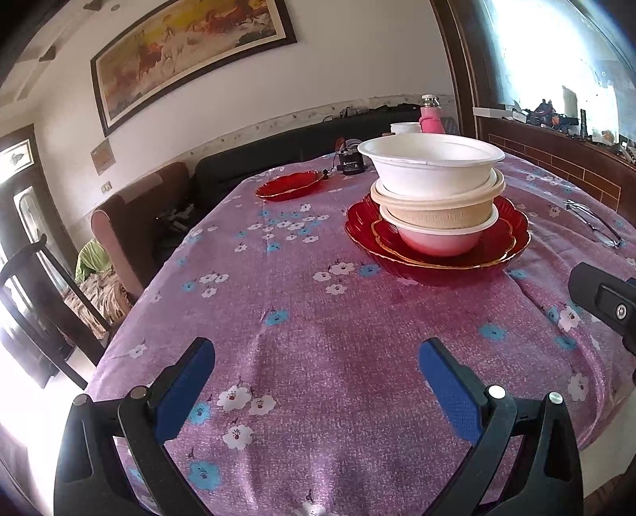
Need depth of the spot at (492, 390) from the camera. Around 63 mm.
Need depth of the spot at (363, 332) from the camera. Around 186 mm.
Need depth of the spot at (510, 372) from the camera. Around 115 mm.
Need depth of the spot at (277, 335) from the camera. Around 200 mm.
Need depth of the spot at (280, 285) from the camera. Around 266 mm.
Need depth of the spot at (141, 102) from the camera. Around 1320 mm.
